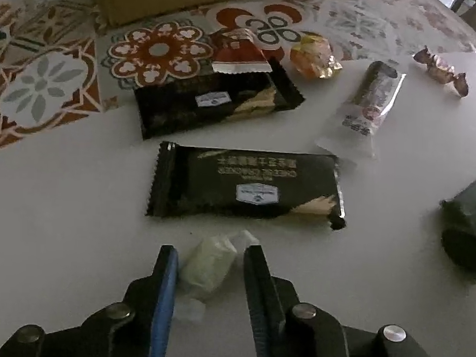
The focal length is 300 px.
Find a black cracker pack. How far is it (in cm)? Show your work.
Position in the image: (246, 189)
Edges: (153, 178), (340, 191)
Size in pixels = sqrt((340 - 153)^2 + (191 - 178)^2) = 187 px
Physical size: about 8.9 cm
Depth = focal length * physical size / size in pixels = 300 * 8.9 / 187 = 14.3 cm
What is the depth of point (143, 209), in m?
0.139
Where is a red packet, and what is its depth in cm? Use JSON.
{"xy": [239, 53], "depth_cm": 16.2}
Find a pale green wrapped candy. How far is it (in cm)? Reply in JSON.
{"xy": [209, 267], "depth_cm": 11.7}
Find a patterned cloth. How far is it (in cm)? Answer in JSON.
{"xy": [17, 90], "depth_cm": 18.5}
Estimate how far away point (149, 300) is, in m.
0.085
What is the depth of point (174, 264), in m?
0.111
